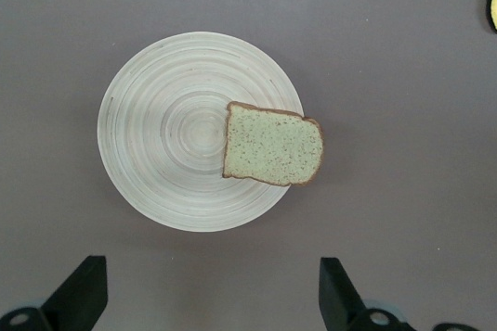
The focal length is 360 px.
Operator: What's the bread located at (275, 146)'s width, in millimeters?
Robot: 139mm or so.
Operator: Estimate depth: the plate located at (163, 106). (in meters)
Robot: The camera is 0.531m from the plate located at (163, 106).
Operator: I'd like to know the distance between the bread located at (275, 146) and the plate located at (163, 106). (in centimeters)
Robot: About 17.4cm, straight-line.
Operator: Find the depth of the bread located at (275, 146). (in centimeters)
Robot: Approximately 51.7cm.
